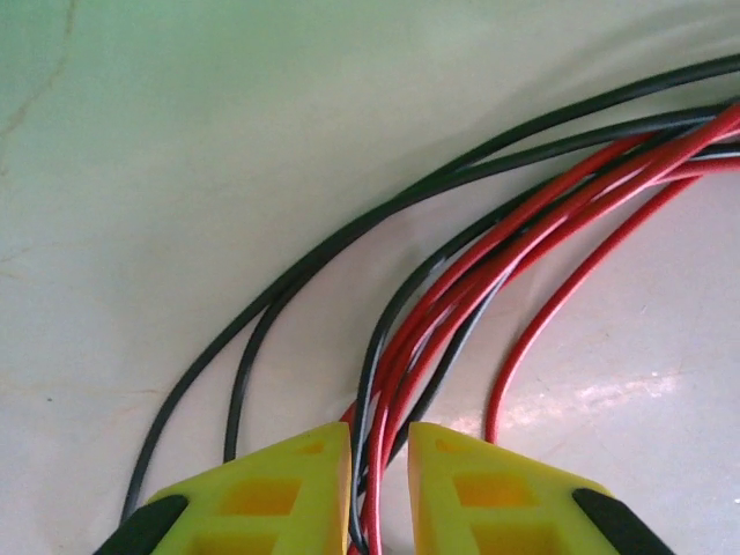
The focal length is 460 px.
Please determine how far apart the surface at (286, 431) and the surface at (109, 106) are. (in cm) Roughly is fine. Reply in plain English.
Answer: The distance from the surface at (286, 431) to the surface at (109, 106) is 9 cm.
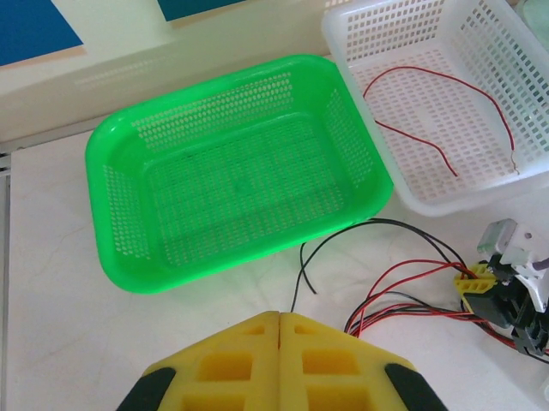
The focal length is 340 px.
Please determine how far apart the surface at (377, 232) and the surface at (69, 36) are. (in cm) Roughly is fine. Reply in plain English.
Answer: The distance from the surface at (377, 232) to the surface at (69, 36) is 52 cm.
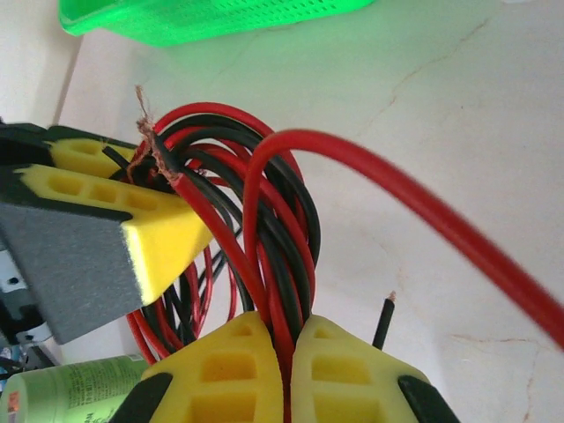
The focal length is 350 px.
Please determine how far apart the surface at (545, 92) and the surface at (21, 315) are. (in cm) Roughly is fine. Reply in plain English.
Answer: The distance from the surface at (545, 92) to the surface at (21, 315) is 26 cm.
